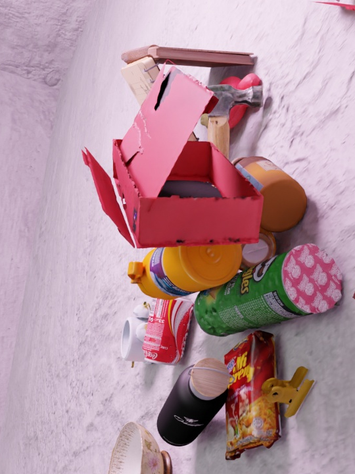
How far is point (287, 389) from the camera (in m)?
0.600
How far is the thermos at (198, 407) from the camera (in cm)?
72.6
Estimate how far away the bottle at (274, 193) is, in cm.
76.1
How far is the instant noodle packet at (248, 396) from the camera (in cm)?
69.4
